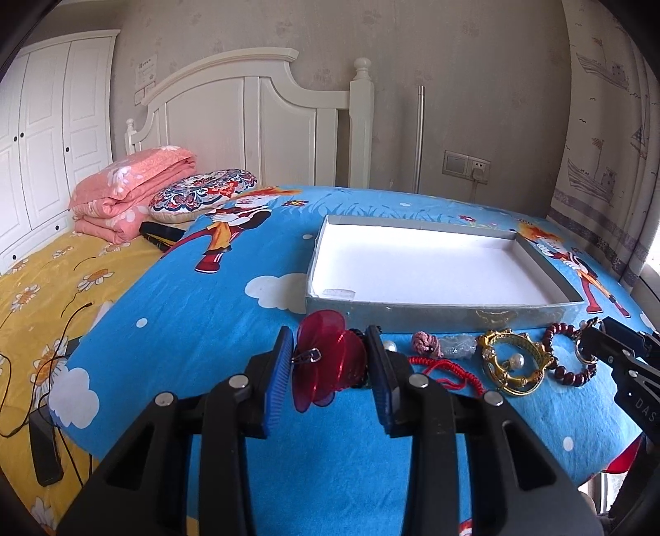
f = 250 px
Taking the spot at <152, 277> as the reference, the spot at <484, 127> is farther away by 15.8 in.
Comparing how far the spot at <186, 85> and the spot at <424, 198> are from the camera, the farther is the spot at <186, 85>.
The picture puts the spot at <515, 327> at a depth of 7.2 in.
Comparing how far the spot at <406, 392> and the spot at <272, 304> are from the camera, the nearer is the spot at <406, 392>.
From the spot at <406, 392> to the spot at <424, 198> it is 20.6 in.
